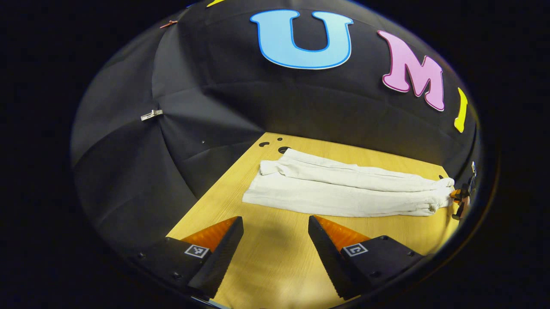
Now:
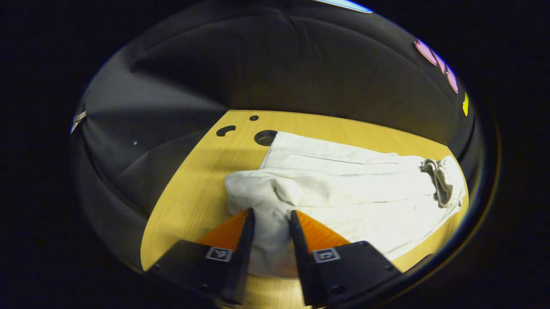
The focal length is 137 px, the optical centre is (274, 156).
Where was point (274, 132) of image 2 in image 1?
[287, 147]
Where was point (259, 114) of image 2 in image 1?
[283, 137]
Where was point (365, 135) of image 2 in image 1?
[341, 153]
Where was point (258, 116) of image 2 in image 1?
[282, 138]
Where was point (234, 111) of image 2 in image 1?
[269, 133]
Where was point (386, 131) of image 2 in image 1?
[363, 151]
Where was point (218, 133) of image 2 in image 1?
[259, 145]
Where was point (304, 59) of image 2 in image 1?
[306, 110]
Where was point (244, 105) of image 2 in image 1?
[275, 131]
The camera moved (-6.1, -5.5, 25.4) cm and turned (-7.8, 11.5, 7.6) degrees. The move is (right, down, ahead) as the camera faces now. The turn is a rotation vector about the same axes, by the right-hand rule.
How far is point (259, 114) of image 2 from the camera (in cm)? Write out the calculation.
Match in image 1: (283, 137)
Lens distortion: too large to triangulate
Estimated depth ≈ 32.9 cm
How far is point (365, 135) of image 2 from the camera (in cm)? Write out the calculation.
Match in image 1: (341, 153)
Lens distortion: too large to triangulate
Estimated depth ≈ 26.9 cm
